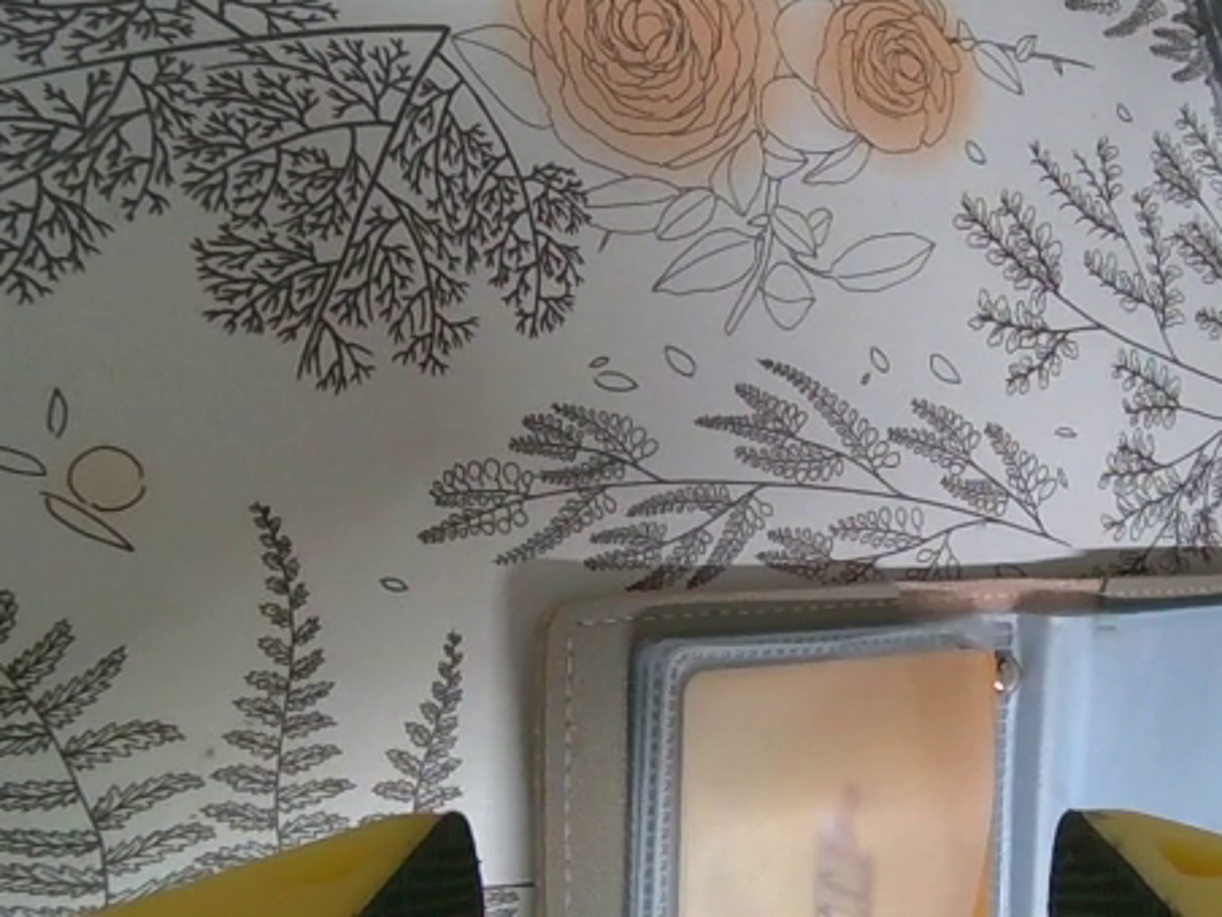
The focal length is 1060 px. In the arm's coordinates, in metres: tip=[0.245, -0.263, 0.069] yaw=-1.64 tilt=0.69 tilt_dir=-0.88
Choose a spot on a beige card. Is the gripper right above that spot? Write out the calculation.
Beige card: pixel (834, 777)
Where the gripper would land: (564, 744)
Error right in the image ≈ 0.039 m
Error up in the image ≈ -0.009 m
Image right, in the arm's axes = (cos(yaw), sin(yaw)) = (cos(-1.64), sin(-1.64)) = (-0.069, -0.998)
Image up, in the arm's axes = (-sin(yaw), cos(yaw)) = (0.998, -0.069)
Move = error right · image right + error up · image up = 0.039 · (-0.069, -0.998) + (-0.009) · (0.998, -0.069) = (-0.012, -0.038) m
Goal = tip + move = (0.245, -0.263) + (-0.012, -0.038) = (0.233, -0.301) m
Distance to move = √((-0.012)² + (-0.038)²) = 0.040 m
Lined up (within 0.02 m)? 0.040 ≥ 0.02, so no
